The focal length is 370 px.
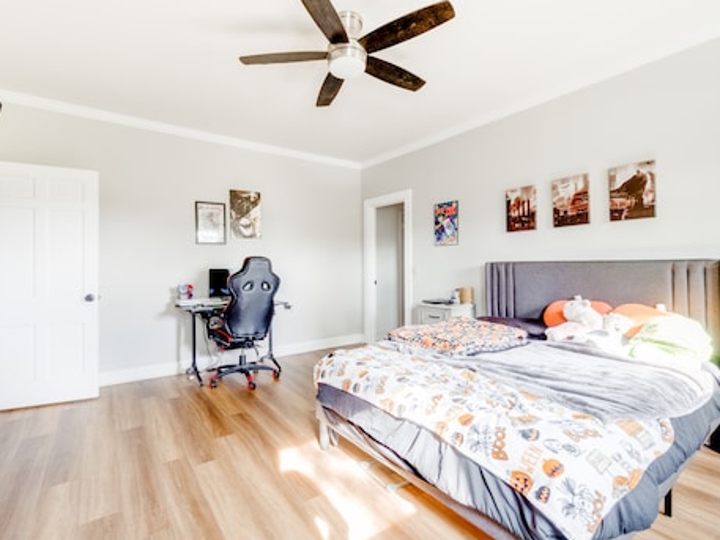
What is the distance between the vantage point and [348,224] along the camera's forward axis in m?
5.27

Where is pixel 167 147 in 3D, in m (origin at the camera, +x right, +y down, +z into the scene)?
(-2.07, -1.33, 3.76)

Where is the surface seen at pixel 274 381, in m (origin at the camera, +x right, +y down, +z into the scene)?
(-0.87, 1.10, 3.77)

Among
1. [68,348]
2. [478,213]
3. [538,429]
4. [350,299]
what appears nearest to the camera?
[538,429]

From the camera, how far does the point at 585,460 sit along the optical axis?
126cm

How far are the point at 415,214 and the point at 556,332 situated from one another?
2227mm

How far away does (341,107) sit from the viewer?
344cm

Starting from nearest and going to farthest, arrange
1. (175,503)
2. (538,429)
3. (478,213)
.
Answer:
(538,429) < (175,503) < (478,213)

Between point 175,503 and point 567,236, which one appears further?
point 567,236

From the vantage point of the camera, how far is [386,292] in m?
5.47

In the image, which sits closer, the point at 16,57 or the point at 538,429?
the point at 538,429

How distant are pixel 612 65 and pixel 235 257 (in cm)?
391

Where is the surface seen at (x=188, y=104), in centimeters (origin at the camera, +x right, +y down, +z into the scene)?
(-161, -155, 325)

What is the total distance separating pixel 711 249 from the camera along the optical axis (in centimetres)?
252

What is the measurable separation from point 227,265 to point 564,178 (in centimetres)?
348

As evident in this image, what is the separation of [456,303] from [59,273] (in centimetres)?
365

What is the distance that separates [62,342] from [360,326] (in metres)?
3.48

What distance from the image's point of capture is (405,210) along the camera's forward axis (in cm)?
465

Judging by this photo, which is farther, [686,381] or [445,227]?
[445,227]

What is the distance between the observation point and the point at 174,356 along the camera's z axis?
12.8 feet

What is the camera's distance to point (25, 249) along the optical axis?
2.91 m

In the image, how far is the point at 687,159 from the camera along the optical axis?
2568mm

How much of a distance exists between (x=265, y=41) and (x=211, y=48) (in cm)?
40
